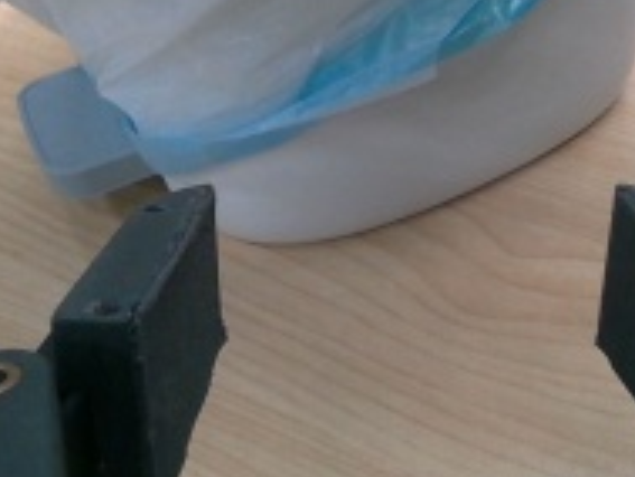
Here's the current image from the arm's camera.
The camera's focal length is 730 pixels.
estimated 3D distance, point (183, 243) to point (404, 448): 102 mm.
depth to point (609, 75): 229 mm.
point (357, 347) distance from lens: 192 mm.
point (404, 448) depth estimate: 169 mm.
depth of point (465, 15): 160 mm.
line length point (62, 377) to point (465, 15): 123 mm.
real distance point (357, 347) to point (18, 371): 130 mm.
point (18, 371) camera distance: 68 mm.
